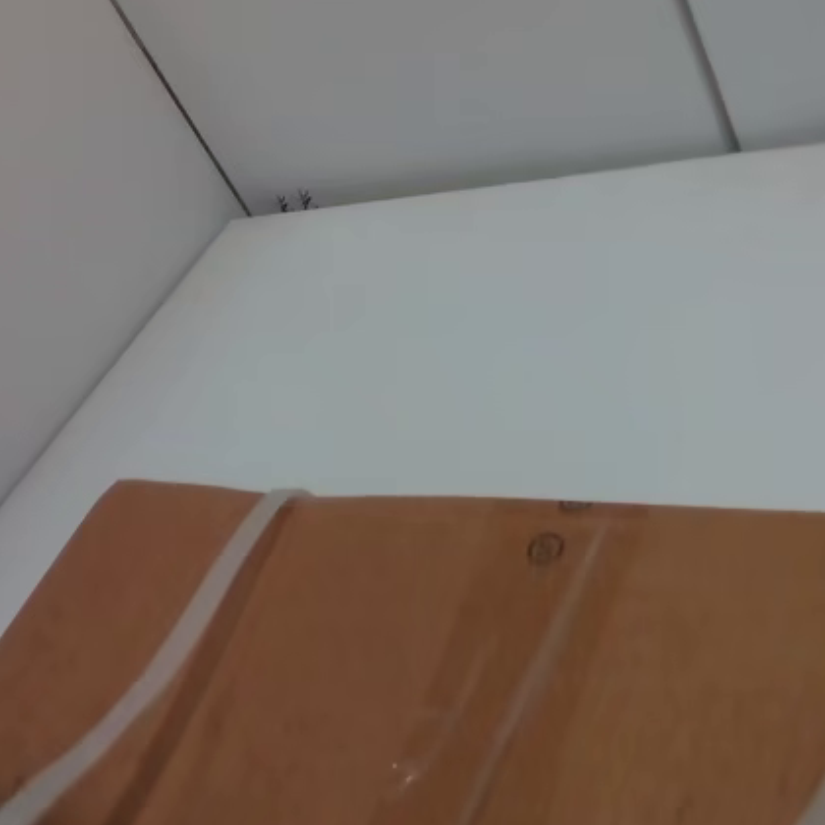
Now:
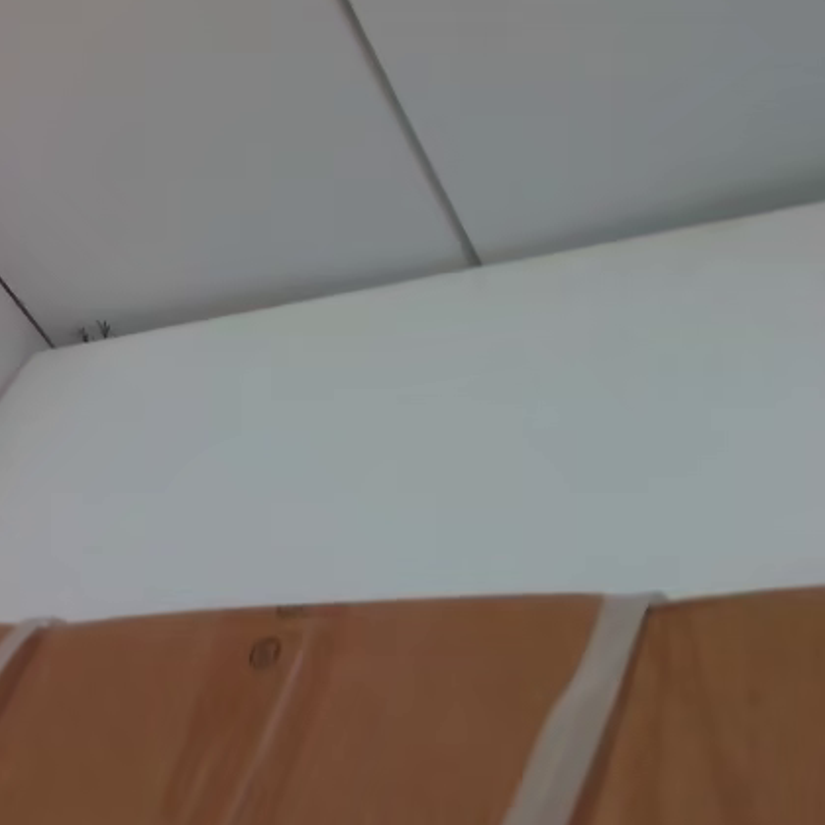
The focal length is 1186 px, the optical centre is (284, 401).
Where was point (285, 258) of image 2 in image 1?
[514, 132]
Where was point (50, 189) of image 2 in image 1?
[266, 47]
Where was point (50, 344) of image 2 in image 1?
[246, 212]
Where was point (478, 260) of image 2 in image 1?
[737, 145]
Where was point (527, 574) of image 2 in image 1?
[789, 490]
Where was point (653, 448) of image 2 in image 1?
out of view
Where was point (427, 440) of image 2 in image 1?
[671, 338]
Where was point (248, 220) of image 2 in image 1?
[478, 90]
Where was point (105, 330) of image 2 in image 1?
[306, 201]
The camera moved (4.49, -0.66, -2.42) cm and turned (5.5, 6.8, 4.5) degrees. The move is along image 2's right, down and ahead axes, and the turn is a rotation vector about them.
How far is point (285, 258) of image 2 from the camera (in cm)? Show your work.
Same point in image 1: (514, 132)
Lens distortion: small
Without the rotation = (514, 132) rotated by (-5.5, -6.8, -4.5) degrees = (351, 241)
Disparity in x = 351 - 285 = 66 px
Pixels from centre = 351 - 284 = 67 px
Depth = (focal length · move right - pixels from centre · move ahead) / disparity = (1186 · 4.49 - 67 · (-2.42)) / 66 = (5325.14 - (-162.14)) / 66 = 5487.28 / 66 = 83.1 cm
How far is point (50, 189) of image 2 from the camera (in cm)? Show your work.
Same point in image 1: (266, 47)
Lens distortion: small
Without the rotation = (266, 47) rotated by (-5.5, -6.8, -4.5) degrees = (103, 173)
Disparity in x = 103 - 50 = 53 px
Pixels from centre = 103 - 284 = -181 px
Depth = (focal length · move right - pixels from centre · move ahead) / disparity = (1186 · 4.49 - (-181) · (-2.42)) / 53 = (5325.14 - 438.02) / 53 = 4887.12 / 53 = 92.2 cm
